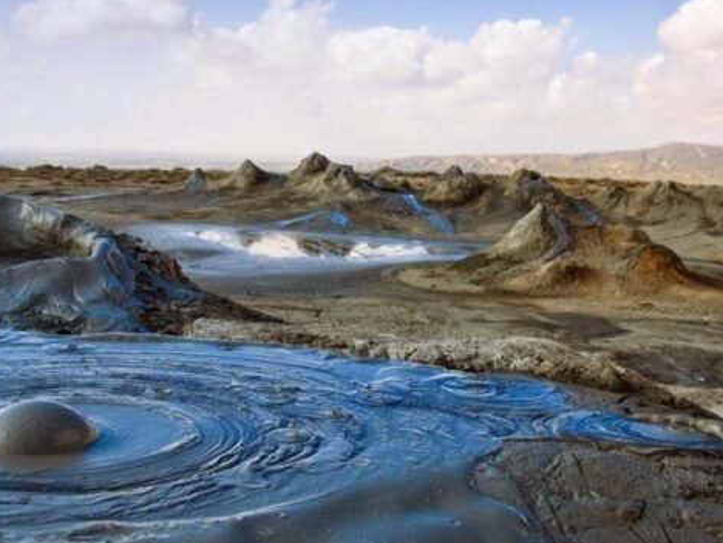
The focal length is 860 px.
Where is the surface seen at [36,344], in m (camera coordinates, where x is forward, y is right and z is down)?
(5.25, -2.01, 0.45)

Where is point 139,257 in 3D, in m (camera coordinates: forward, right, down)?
(8.01, -2.08, -0.13)

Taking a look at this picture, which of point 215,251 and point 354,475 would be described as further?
point 215,251

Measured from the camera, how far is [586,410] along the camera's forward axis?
4.33m

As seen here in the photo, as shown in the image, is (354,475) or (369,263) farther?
(369,263)

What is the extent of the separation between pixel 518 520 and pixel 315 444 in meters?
1.00

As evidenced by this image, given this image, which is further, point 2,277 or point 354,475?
point 2,277

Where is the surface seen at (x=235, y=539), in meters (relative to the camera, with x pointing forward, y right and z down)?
(2.63, -0.39, 0.83)

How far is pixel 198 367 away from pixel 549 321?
6649 mm

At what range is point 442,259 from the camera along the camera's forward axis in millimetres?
17564

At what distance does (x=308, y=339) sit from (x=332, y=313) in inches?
177

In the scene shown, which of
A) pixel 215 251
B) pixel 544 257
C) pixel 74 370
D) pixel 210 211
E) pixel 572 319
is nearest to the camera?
pixel 74 370

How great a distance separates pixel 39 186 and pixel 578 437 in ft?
103

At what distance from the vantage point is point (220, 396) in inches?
169

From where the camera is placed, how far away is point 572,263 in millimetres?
13231

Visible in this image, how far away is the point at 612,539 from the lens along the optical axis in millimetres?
3011

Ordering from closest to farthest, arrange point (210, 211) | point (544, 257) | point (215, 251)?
point (544, 257)
point (215, 251)
point (210, 211)

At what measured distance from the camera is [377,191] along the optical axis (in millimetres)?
26488

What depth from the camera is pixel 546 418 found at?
417cm

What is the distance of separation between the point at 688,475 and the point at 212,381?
7.84ft

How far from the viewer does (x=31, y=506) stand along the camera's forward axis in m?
2.89

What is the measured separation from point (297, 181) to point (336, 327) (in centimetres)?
2106

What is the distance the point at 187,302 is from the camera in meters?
7.38
